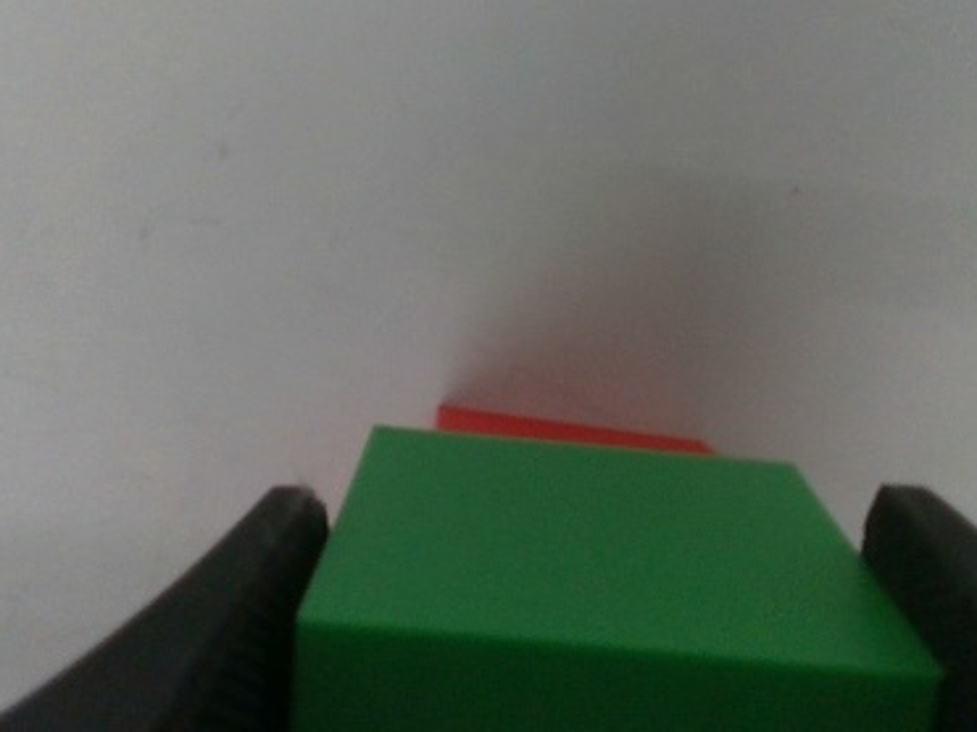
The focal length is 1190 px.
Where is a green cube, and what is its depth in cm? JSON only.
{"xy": [570, 588], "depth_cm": 10.2}
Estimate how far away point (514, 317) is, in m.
0.214
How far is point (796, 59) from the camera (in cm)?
22.0
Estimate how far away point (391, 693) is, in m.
0.092
